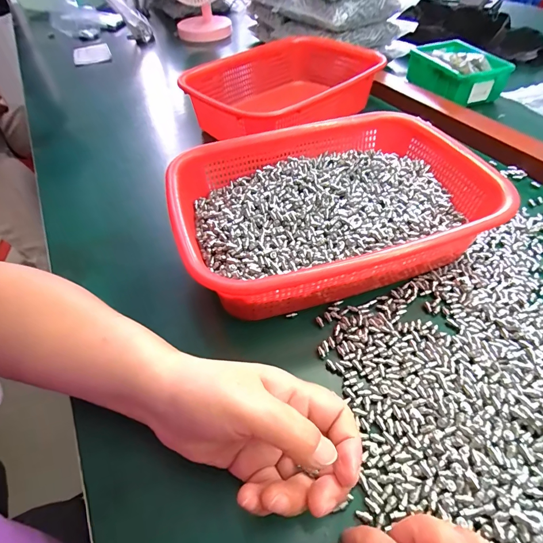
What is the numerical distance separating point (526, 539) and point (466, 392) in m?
0.083

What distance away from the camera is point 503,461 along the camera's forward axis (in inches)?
8.29

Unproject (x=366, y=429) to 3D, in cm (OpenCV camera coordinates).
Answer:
(6.5, 10.8, 23.0)

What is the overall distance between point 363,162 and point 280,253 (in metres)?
0.166

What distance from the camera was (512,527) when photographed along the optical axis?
0.623 ft

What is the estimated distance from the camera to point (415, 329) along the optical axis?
0.919ft

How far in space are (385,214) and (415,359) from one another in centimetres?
13.4

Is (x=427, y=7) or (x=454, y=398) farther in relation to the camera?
(x=427, y=7)

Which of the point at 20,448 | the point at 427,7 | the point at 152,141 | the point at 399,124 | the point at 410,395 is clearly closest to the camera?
the point at 410,395

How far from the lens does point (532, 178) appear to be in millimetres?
414

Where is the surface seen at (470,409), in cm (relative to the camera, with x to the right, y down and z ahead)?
(13.7, 9.5, 23.2)

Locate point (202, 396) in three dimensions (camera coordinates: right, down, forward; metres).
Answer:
(-0.036, 0.065, 0.174)

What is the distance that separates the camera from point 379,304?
0.299m

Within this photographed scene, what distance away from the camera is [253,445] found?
0.660ft

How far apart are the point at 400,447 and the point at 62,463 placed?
2.522ft

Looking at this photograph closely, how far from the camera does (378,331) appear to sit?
0.919 ft

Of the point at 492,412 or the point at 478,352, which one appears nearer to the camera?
the point at 492,412

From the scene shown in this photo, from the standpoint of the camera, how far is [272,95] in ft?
2.057

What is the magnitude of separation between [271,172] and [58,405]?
2.231ft

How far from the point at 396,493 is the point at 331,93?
44.8 cm

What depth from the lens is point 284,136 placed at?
0.376 m

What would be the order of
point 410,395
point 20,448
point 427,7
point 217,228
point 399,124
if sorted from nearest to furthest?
1. point 410,395
2. point 217,228
3. point 399,124
4. point 20,448
5. point 427,7

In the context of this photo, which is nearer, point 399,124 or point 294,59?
point 399,124
